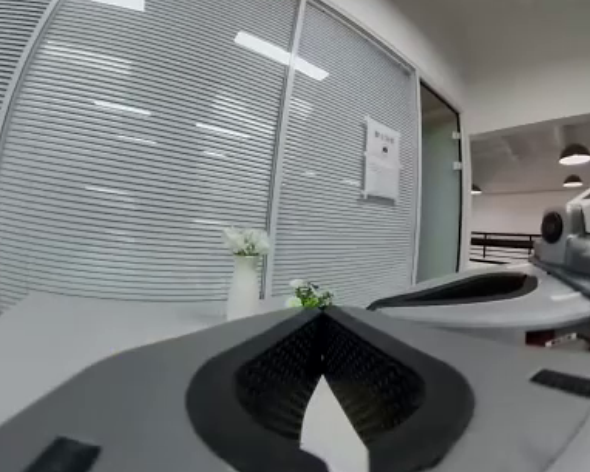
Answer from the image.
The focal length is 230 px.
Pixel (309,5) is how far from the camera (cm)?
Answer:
96.2 cm.
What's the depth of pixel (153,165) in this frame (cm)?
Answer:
77.5 cm.
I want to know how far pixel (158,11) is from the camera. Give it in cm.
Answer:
63.5 cm.
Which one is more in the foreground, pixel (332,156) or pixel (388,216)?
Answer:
Pixel (332,156).
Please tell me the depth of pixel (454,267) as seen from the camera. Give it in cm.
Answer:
208.1 cm.
